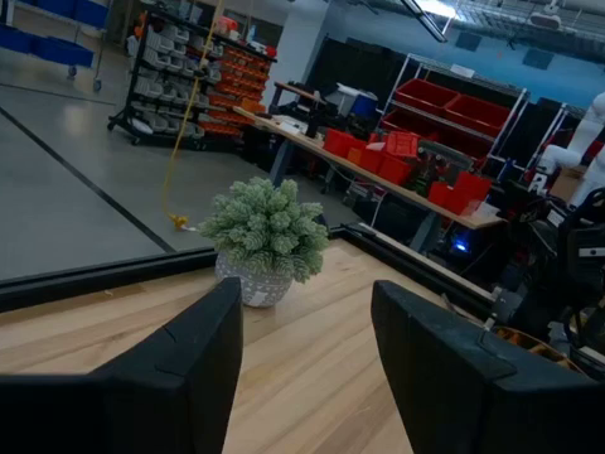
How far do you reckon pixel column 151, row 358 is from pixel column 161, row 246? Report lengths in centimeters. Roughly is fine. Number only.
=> 235
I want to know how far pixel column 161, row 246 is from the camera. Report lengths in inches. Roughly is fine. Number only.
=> 89
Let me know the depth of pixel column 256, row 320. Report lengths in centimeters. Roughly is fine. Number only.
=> 46
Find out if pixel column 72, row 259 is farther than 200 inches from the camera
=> nope
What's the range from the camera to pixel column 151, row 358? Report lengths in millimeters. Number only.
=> 62
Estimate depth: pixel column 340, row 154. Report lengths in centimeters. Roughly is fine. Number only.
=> 253
